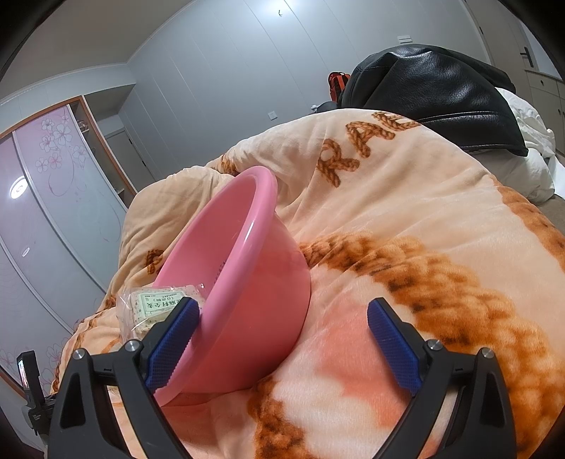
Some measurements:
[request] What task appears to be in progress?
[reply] Handling a plastic packet at the pink container
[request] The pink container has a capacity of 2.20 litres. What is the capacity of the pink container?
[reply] The pink container has a capacity of 2.20 litres.
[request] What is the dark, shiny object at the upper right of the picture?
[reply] A black leather-like item
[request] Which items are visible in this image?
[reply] The image shows a pink container, a clear plastic packet, a patterned blanket, a black leather-like item, a wardrobe and a two-fingered gripper.
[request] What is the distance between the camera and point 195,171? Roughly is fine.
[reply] ~536 mm
